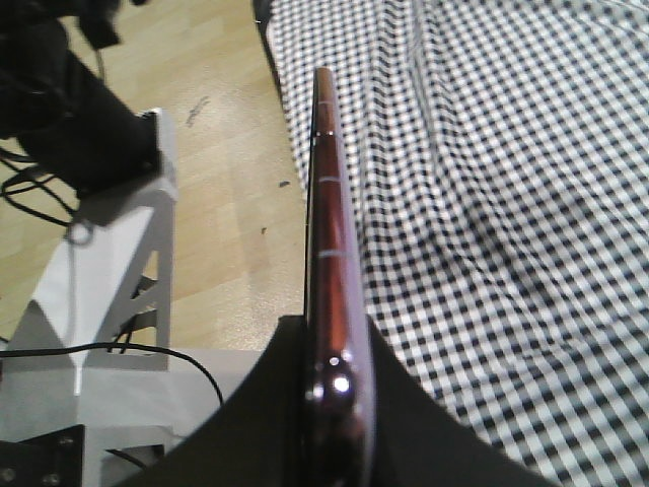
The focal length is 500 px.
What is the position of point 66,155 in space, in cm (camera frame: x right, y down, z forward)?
(-23.2, -6.4, 44.9)

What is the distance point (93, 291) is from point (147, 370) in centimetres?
12.4

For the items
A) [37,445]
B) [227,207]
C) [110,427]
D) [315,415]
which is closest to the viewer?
[315,415]

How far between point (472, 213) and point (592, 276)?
6.18 inches

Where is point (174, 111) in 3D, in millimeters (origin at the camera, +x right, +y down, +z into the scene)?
(-533, -409, 1765)

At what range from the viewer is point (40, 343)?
1.578 feet

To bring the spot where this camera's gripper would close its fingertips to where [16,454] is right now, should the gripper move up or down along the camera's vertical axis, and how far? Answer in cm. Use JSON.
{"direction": "down", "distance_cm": 12.7}

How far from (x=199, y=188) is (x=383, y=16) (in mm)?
866

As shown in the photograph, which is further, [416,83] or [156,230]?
[416,83]

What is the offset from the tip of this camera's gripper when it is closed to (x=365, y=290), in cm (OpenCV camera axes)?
(5.0, 5.1, 52.1)

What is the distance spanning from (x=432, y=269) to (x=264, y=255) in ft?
2.504

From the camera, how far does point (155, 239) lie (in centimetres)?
49.4

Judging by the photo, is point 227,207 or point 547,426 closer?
point 547,426

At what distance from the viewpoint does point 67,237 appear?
502 millimetres

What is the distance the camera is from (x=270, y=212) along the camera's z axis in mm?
1416

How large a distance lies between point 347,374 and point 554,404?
0.461m

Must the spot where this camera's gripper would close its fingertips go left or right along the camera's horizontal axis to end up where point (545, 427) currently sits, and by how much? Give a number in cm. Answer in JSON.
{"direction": "right", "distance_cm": 20.0}

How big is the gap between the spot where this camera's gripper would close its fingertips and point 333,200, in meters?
0.037

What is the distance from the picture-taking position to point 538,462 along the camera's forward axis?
0.449 metres

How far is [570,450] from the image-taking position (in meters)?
0.445

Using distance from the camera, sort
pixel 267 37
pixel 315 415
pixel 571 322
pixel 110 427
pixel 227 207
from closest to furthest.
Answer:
pixel 315 415
pixel 110 427
pixel 571 322
pixel 267 37
pixel 227 207

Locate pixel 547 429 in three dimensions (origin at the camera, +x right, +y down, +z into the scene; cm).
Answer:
(20.1, 18.5, 46.3)

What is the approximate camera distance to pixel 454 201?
0.679 metres

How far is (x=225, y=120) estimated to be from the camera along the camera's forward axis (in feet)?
5.451

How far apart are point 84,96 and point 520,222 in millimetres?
513

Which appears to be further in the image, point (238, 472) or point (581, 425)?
point (581, 425)

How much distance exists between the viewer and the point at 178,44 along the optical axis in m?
1.943
